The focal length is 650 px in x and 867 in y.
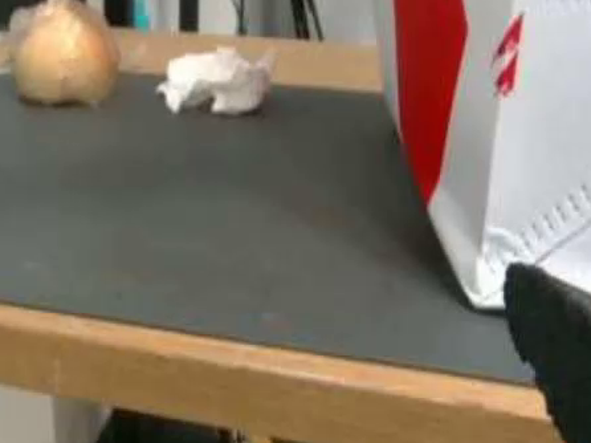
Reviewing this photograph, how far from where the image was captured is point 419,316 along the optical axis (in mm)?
303

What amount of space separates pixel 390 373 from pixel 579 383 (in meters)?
0.161

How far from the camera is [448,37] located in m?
0.298

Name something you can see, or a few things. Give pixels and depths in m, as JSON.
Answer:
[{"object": "crumpled tissue", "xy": [215, 80], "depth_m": 0.525}]

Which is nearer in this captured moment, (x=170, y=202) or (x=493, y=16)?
(x=493, y=16)

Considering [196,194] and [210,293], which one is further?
[196,194]

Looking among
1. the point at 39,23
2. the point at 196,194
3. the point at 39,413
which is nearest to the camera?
the point at 196,194

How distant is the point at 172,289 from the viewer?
0.298m

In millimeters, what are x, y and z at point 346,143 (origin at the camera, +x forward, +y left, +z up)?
(502, -36, 43)

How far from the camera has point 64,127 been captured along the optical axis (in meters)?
0.480

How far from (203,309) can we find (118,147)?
0.640 ft

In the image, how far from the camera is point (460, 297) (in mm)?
319

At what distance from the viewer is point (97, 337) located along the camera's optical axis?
10.54 inches

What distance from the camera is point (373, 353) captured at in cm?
27.6

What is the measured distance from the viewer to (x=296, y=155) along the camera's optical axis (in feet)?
1.540

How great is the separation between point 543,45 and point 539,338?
174 mm

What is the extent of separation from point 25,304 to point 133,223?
86mm

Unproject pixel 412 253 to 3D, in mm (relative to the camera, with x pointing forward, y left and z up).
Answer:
(354, -60, -13)
